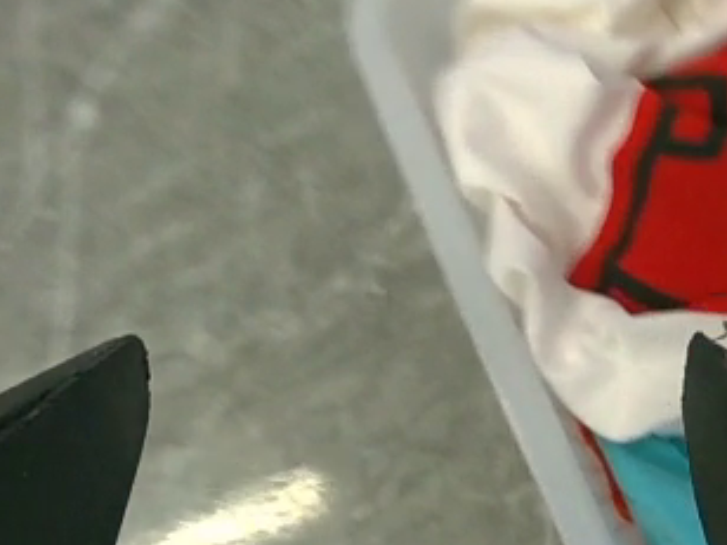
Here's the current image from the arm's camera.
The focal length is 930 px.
Point x=300, y=53 lies at roughly 465 millimeters from the camera.
By my estimate, point x=699, y=362 is 137 millimeters from the camera.
The z-distance from the camera to point x=305, y=194 is 444 millimeters.
The estimated distance from point x=305, y=194 to point x=218, y=161 is 49 millimeters.
Point x=591, y=90 sits 302 millimeters from the camera.
Measured from the camera, point x=355, y=319 is 422 millimeters away.
The camera's distance to point x=218, y=161 comes out to 459 millimeters.
The distance of point x=591, y=90 from point x=355, y=319 is about 165 millimeters.
